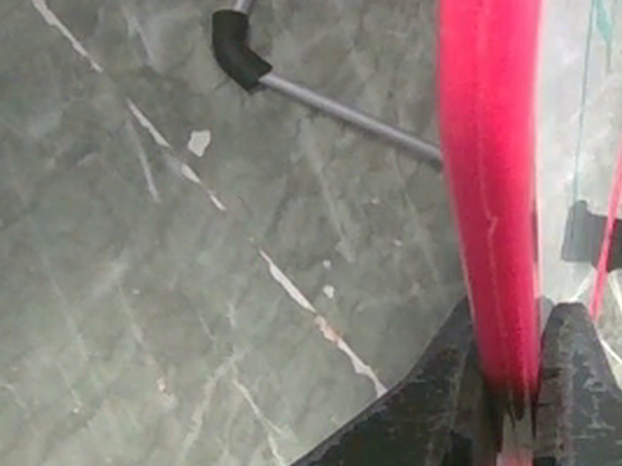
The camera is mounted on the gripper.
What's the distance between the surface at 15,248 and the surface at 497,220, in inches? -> 8.8 in
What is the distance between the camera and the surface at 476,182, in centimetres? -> 8.5 cm
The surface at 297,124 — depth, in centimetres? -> 33.7 cm
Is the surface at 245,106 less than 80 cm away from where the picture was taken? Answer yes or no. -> yes
